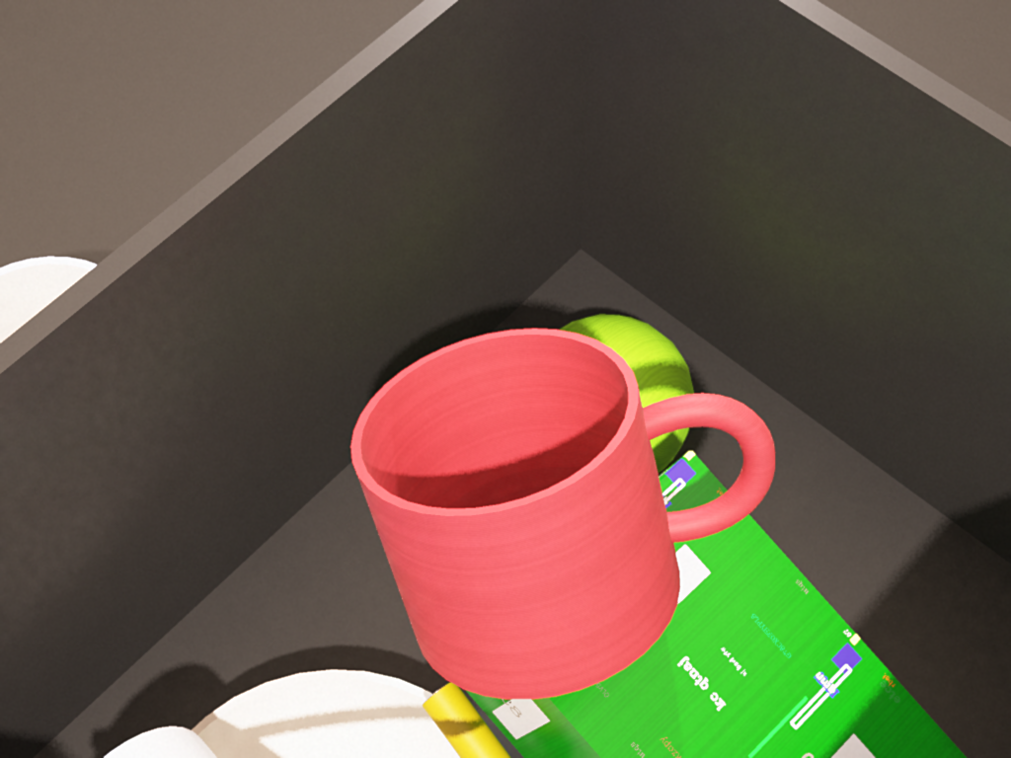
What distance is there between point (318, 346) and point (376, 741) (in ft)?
0.49

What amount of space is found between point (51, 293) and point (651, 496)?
0.28 m

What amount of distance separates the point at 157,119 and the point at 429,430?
12.87 inches

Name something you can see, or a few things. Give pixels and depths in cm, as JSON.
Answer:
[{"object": "mug", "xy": [553, 550], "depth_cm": 49.5}]

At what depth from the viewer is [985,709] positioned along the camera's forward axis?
66.5cm

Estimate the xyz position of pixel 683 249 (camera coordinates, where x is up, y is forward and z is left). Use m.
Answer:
(0.054, 0.712, -0.073)

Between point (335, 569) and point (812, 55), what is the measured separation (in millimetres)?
281

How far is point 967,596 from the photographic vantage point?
68.9cm

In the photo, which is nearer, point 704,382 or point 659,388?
point 659,388

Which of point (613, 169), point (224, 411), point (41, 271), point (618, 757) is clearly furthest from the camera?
point (613, 169)

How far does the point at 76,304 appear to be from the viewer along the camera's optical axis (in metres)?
0.51

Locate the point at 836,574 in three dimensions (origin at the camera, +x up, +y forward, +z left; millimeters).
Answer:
(-79, 695, -133)

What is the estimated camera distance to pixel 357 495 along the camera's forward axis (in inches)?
28.14

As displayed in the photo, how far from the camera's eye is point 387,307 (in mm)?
660

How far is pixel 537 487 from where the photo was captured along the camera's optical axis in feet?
1.93

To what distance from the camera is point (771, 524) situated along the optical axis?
0.71m

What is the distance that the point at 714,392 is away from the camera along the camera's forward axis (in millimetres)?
738

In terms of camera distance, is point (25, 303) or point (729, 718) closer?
point (729, 718)
